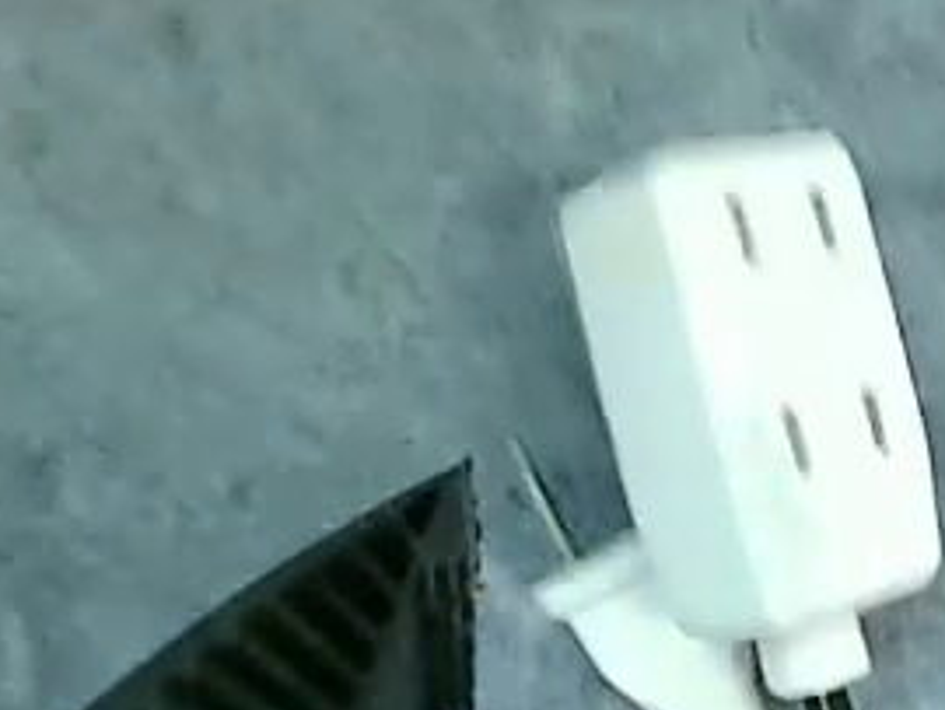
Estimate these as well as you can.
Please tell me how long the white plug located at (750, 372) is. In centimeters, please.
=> I make the white plug located at (750, 372) about 5.6 centimeters.
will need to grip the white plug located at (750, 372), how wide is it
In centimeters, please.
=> I'd say 3.0 centimeters.
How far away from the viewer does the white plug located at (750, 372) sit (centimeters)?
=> Looks like 15.1 centimeters.
